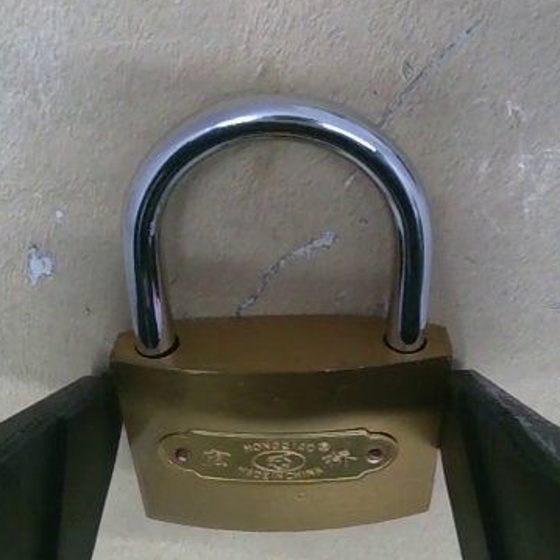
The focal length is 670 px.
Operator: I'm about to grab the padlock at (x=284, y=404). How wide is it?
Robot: Roughly 5.7 cm.
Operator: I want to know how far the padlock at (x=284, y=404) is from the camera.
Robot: Its depth is about 13.4 cm.
